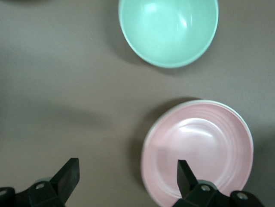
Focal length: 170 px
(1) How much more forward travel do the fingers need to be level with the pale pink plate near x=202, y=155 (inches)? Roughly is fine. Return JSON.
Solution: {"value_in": 5}
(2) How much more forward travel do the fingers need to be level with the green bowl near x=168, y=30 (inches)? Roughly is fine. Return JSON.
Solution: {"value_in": 5}
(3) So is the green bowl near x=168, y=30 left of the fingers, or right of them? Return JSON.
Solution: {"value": "right"}
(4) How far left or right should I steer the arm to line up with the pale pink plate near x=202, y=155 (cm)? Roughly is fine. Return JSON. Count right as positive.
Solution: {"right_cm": 12}
